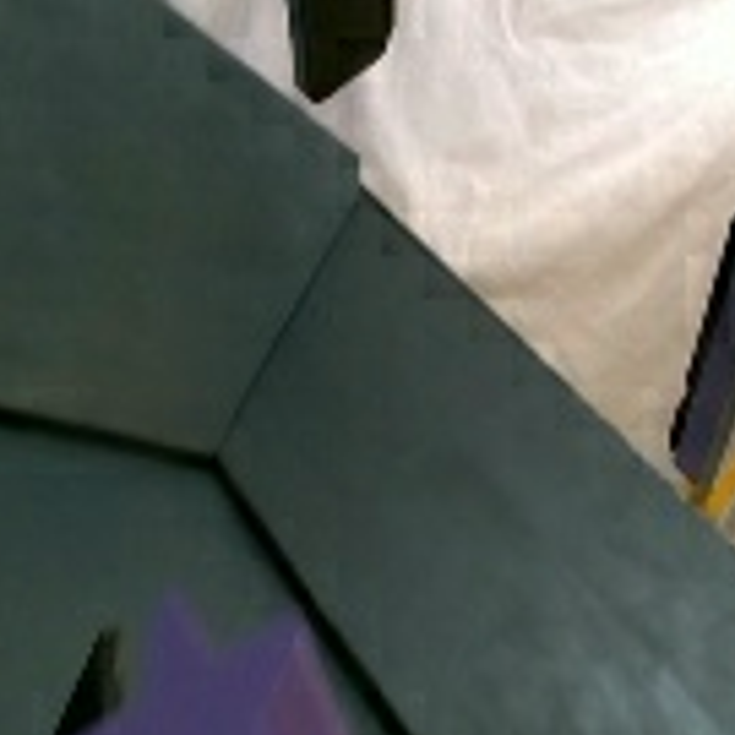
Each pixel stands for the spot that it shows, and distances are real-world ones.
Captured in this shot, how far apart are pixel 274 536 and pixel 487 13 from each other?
16.28 inches

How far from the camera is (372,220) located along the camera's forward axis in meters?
0.64

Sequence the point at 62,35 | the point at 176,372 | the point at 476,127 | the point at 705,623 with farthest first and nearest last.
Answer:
1. the point at 476,127
2. the point at 176,372
3. the point at 62,35
4. the point at 705,623

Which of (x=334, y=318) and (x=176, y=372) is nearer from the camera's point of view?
(x=176, y=372)

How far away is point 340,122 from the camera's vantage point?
0.79 metres

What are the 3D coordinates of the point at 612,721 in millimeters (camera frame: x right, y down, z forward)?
(122, 132, 411)

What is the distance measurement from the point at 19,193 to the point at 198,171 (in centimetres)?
12.1

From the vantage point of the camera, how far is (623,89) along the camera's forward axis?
64.0 centimetres

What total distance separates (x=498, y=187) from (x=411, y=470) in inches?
9.47

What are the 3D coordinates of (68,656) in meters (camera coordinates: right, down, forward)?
(-0.112, 0.082, 0.331)

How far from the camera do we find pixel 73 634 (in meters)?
0.34

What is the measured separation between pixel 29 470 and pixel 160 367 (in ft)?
0.34

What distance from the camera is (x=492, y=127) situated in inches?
27.34

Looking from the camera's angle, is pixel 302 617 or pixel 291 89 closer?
pixel 302 617

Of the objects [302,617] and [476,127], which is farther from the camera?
[476,127]

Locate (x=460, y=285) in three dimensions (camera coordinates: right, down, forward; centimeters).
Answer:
(6.6, -4.3, 59.7)

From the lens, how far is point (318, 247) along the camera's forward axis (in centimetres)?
61.8

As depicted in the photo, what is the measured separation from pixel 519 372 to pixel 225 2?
21.31 inches

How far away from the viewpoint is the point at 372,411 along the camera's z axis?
1.754 ft

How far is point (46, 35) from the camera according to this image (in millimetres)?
459

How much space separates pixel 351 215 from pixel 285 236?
0.07 metres

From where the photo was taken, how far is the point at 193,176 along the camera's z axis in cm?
53.0

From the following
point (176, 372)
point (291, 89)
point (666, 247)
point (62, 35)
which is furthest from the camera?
point (291, 89)
